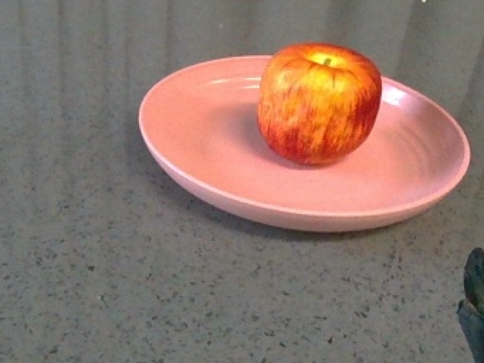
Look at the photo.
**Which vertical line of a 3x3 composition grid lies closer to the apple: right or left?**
right

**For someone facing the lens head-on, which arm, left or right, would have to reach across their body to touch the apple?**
right

